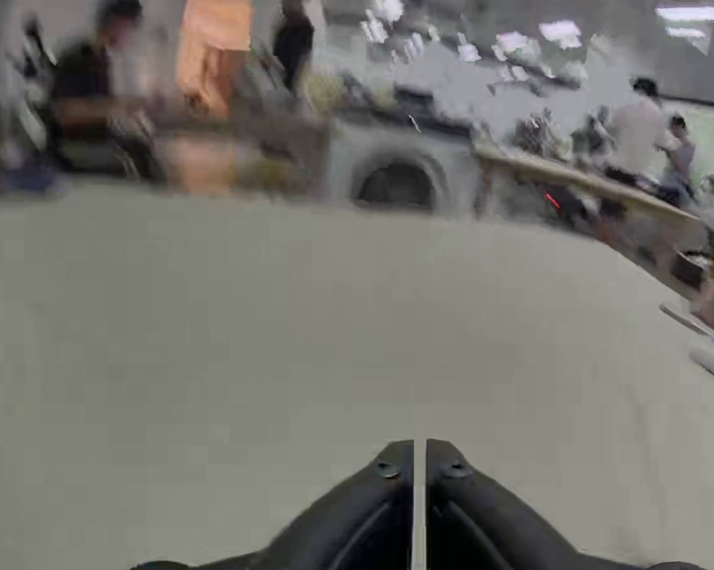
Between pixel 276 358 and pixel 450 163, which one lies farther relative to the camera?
pixel 450 163

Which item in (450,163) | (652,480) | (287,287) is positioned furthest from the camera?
(450,163)

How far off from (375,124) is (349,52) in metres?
7.120

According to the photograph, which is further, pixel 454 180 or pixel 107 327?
pixel 454 180

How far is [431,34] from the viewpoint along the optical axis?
667.5 cm

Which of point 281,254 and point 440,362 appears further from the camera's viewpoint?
point 281,254

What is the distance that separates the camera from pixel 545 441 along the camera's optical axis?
324mm

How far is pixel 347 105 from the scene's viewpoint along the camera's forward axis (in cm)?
130.9

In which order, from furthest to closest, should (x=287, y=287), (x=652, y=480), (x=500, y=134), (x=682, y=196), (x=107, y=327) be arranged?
(x=500, y=134) > (x=682, y=196) > (x=287, y=287) > (x=107, y=327) > (x=652, y=480)

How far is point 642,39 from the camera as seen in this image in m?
4.173

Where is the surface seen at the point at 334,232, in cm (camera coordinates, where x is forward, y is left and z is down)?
(78.5, 5.0, -11.2)

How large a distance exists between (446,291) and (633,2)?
7.645m

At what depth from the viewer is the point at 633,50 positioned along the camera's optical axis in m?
4.317

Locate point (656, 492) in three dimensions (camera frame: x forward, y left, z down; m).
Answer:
(0.247, -0.300, 0.222)

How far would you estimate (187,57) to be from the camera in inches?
202.18

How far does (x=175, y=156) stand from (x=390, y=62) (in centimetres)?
692.2

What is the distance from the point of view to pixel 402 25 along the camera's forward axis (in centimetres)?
660.1

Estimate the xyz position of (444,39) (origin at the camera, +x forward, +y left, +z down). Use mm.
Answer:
(6717, -1741, -5450)

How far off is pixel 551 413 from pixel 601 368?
0.517 feet

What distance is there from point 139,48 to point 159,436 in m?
6.268

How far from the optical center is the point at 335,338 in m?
0.454

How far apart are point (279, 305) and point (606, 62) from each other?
23.672 ft

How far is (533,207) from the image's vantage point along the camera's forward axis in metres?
4.431
